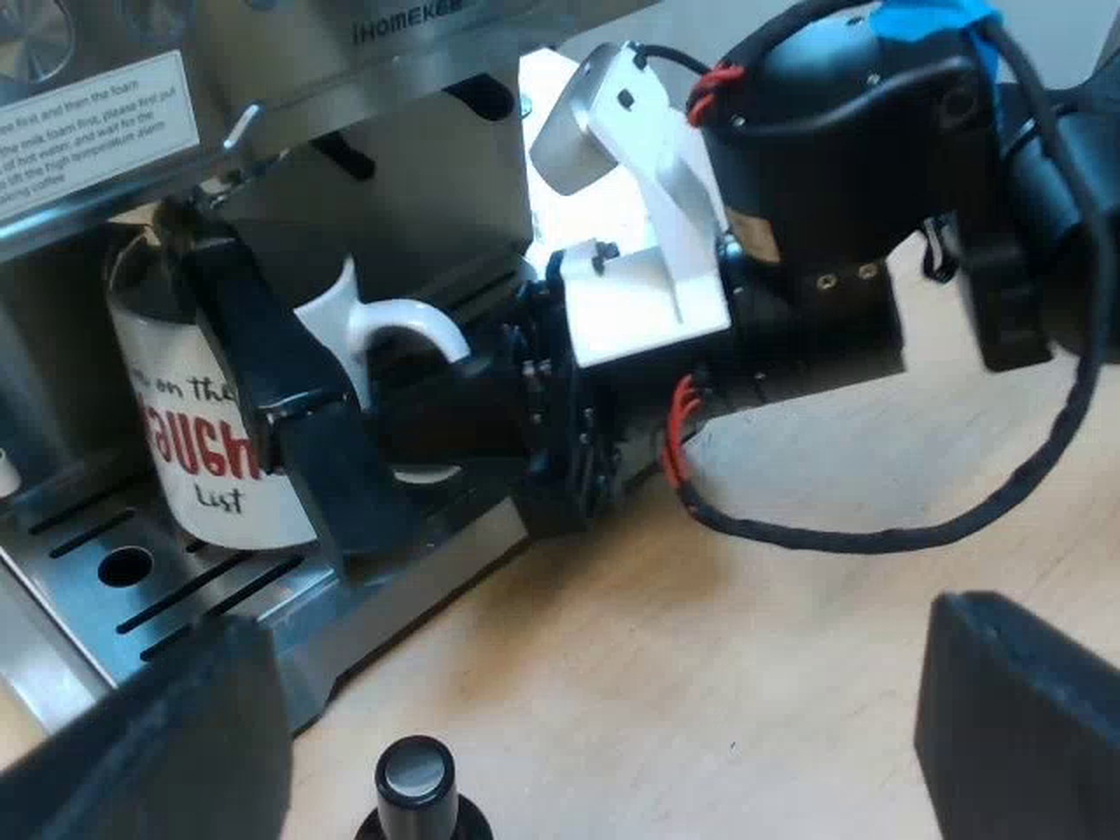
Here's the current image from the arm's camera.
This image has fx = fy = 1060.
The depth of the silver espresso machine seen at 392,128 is 44.5 centimeters.
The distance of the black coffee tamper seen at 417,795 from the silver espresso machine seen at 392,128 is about 27.0 centimeters.
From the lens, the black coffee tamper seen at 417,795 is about 32.2 centimeters away.
